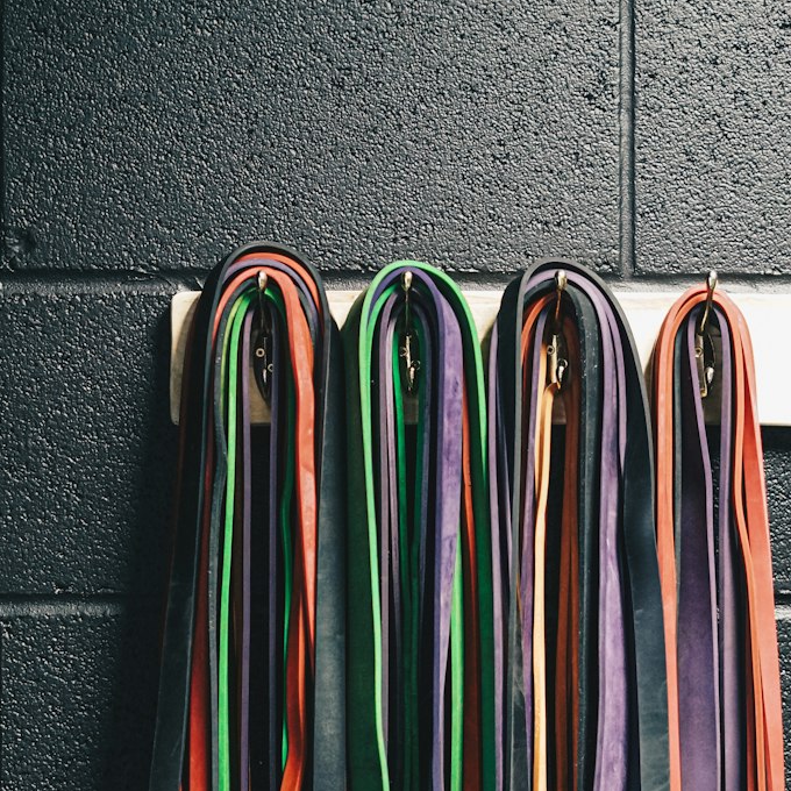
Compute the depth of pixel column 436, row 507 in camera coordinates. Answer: Roughly 886 mm.
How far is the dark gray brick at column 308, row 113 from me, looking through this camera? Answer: Roughly 946 mm.
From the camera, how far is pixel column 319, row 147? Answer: Roughly 946 mm.
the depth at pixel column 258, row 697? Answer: Roughly 914 mm.
